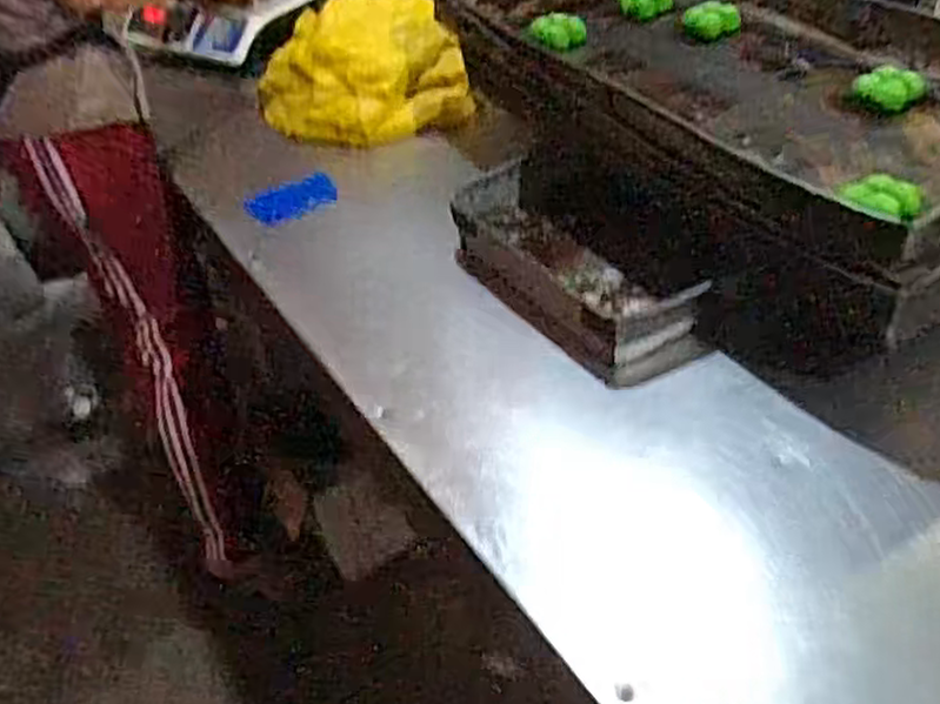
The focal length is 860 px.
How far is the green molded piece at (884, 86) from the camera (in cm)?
99.5
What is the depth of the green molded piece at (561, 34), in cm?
123.9
